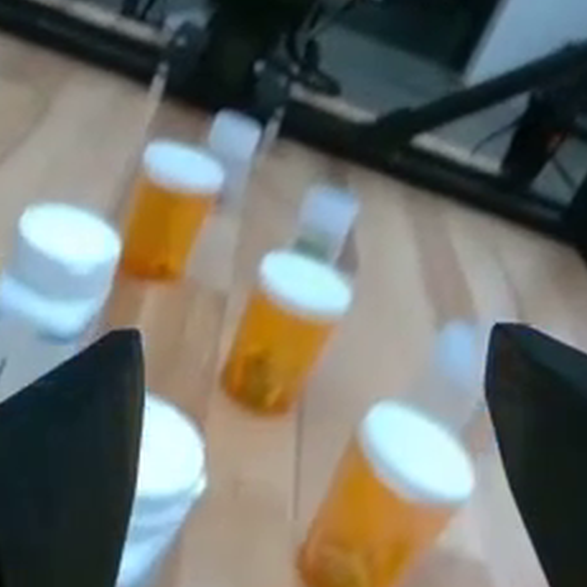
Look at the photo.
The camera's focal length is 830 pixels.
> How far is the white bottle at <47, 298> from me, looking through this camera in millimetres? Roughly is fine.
297
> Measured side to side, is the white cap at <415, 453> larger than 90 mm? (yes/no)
no
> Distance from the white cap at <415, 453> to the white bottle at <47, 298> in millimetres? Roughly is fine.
142
